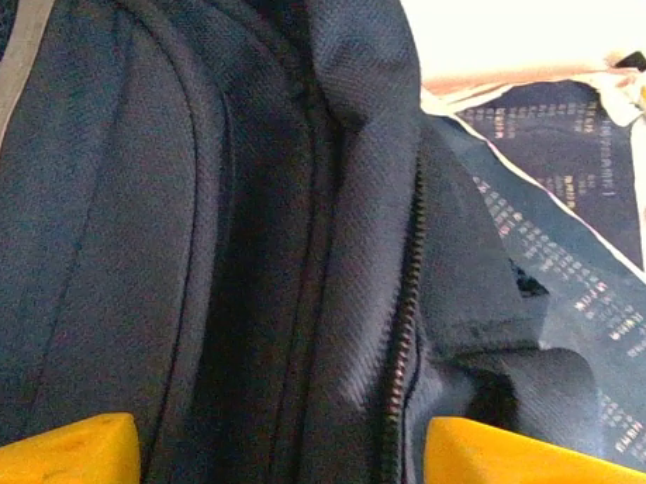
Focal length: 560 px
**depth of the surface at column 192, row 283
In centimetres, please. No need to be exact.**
~10 cm

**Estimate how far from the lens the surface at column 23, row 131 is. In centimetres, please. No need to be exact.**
~11 cm

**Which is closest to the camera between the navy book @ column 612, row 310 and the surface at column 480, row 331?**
the surface at column 480, row 331

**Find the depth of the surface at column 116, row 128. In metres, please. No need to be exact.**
~0.11 m

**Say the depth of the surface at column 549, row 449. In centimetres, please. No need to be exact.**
~8 cm

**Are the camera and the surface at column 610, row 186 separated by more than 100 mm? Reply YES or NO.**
YES

